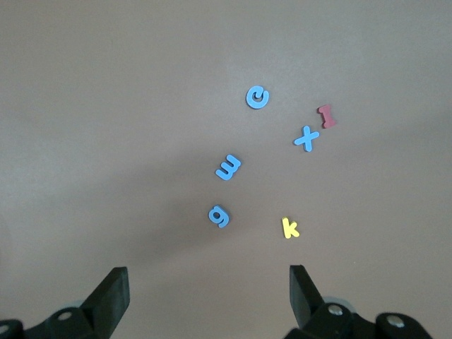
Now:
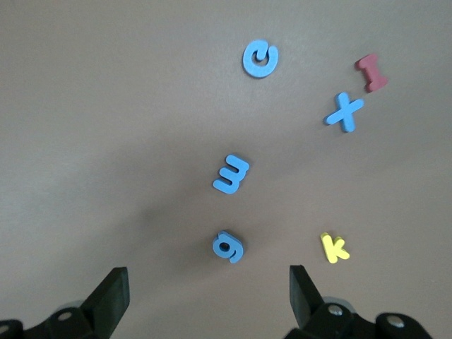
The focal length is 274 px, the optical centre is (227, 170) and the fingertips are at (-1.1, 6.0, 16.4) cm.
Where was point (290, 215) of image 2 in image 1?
[263, 201]
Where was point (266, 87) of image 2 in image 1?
[259, 115]
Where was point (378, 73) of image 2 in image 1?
[330, 117]
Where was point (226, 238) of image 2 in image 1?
[218, 209]
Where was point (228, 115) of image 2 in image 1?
[232, 129]
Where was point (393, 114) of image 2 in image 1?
[338, 145]
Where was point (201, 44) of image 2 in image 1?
[222, 82]
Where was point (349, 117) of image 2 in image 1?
[309, 142]
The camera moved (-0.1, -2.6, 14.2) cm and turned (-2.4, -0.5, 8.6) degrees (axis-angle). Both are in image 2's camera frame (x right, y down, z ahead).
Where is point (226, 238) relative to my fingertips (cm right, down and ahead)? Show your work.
Same point in image 1: (218, 209)
Lens distortion: small
Corrected for the turn = (218, 209) rotated by (2.4, 0.5, -8.6) degrees = (225, 198)
Shift in y = 198 − 238 = -40 px
Pixels from centre = 198 − 170 = 28 px
Depth = (focal length × move down − pixels from centre × move ahead) ÷ shift = (274 × (-2.6) − 28 × 14.2) ÷ (-40) = (-712.4 − 397.6) ÷ (-40) = -1110 ÷ (-40) = 27.8 cm
Right of the camera = (x − centre x) × depth ÷ focal length = (226 − 227) × 27.8 ÷ 274 = -0.1 cm
Down from the camera = (y − centre y) × depth ÷ focal length = (238 − 170) × 27.8 ÷ 274 = 6.9 cm
Offset = (right, down, depth) − fingertips = (-0.1, 6.9, 27.8) − (-1.1, 6.0, 16.4) = (1.0, 0.9, 11.4) cm
Would closing now pinch that exact spot? no
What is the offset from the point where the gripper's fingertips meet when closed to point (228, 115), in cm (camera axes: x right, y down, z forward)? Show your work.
Same point in image 1: (232, 129)
Lens distortion: small
Corrected for the turn = (232, 129) rotated by (2.4, 0.5, -8.6) degrees = (227, 117)
Shift in y = 117 − 115 = 2 px, too small to triangulate
Depth by eye ≈ 26.1 cm
Right of the camera = (x − centre x) × depth ÷ focal length = (228 − 227) × 26.1 ÷ 274 = 0.1 cm
Down from the camera = (y − centre y) × depth ÷ focal length = (115 − 170) × 26.1 ÷ 274 = -5.2 cm
Offset = (right, down, depth) − fingertips = (0.1, -5.2, 26.1) − (-1.1, 6.0, 16.4) = (1.2, -11.2, 9.7) cm
Would closing now pinch that exact spot? no
